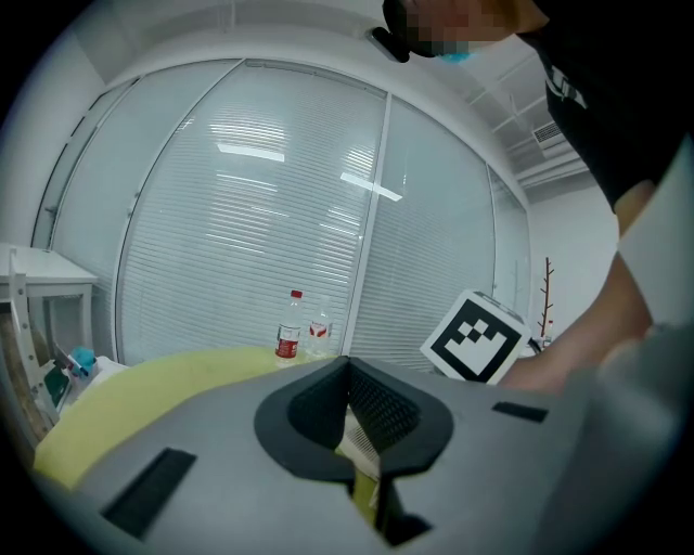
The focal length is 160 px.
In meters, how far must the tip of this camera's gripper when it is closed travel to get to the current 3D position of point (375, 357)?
0.677

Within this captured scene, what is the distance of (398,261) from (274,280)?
1.799ft

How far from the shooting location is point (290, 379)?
0.236 ft

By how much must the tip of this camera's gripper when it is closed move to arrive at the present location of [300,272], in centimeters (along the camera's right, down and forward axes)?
(-18.9, -6.8, 52.4)

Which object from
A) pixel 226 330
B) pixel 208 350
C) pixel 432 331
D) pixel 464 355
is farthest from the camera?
pixel 432 331

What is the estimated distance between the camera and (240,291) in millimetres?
566

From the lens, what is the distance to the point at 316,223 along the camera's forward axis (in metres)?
0.654

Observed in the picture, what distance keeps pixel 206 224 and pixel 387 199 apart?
32.02 inches

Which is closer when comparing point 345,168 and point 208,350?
point 208,350

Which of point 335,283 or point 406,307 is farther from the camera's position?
point 406,307

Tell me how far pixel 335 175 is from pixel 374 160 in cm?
24.4

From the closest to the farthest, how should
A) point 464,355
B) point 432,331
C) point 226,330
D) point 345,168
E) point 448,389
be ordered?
point 448,389 < point 464,355 < point 226,330 < point 345,168 < point 432,331

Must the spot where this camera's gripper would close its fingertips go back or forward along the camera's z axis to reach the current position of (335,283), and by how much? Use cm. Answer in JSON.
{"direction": "forward", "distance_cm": 56.0}

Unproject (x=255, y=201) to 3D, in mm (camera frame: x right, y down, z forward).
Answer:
(-372, -307, 582)

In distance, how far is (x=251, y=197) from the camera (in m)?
0.577

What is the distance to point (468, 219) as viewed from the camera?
0.938 metres

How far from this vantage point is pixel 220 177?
532mm

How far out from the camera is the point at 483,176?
1.072 meters

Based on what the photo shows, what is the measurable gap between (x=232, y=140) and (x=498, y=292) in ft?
6.380

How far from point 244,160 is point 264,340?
776mm

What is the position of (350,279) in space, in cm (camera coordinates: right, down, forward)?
(1.7, 1.2, 68.5)

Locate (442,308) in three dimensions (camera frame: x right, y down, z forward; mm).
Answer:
(534, 179, 824)

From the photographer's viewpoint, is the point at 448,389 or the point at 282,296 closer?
the point at 448,389

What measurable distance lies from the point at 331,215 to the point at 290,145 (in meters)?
0.403

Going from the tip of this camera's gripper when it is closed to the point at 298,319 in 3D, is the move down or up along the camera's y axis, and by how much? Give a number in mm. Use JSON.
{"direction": "down", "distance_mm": 72}

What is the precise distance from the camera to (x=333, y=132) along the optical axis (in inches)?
26.88

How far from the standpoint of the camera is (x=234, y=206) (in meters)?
0.558
